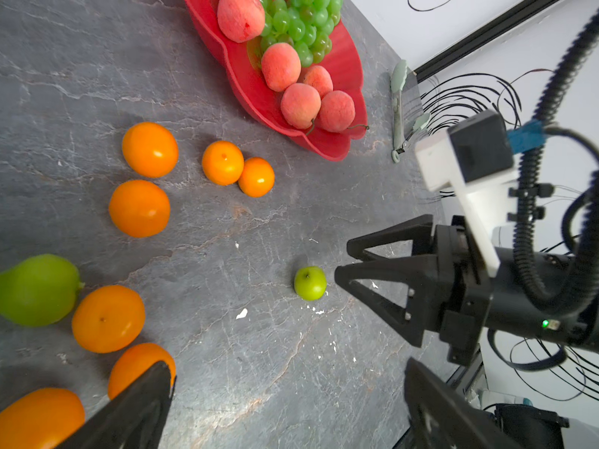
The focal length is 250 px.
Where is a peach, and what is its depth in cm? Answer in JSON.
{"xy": [279, 61], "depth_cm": 24.9}
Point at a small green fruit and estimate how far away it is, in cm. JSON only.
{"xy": [30, 293], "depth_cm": 10.9}
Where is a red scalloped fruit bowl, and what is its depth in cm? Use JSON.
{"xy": [334, 148], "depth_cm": 27.5}
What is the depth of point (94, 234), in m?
0.15
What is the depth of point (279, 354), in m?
0.23
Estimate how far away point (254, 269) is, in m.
0.23
